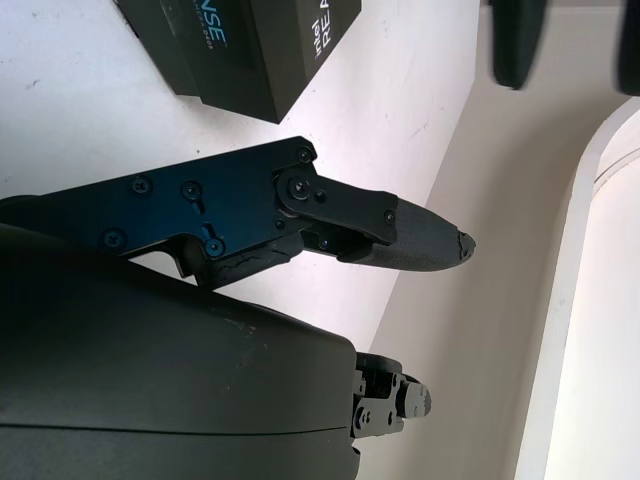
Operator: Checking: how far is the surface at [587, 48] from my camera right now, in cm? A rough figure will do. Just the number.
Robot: 111
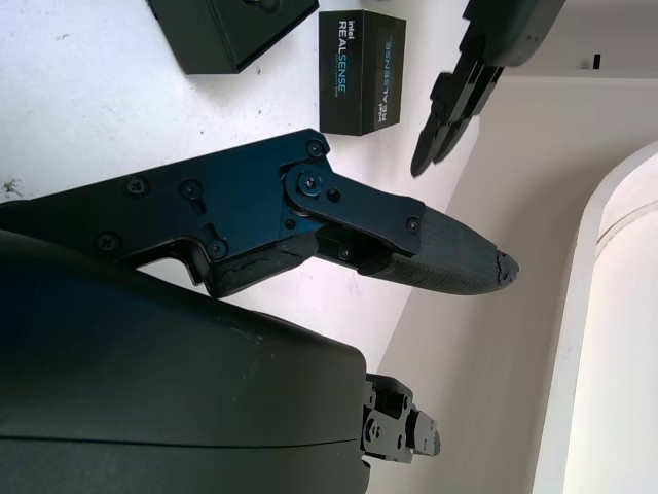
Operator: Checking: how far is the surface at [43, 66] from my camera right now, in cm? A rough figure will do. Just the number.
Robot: 16
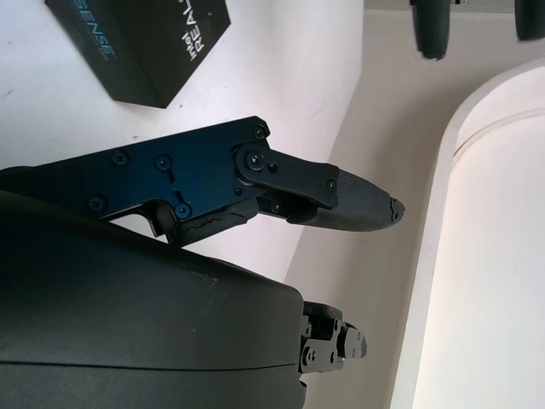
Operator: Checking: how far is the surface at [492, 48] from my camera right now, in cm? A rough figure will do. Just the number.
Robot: 115
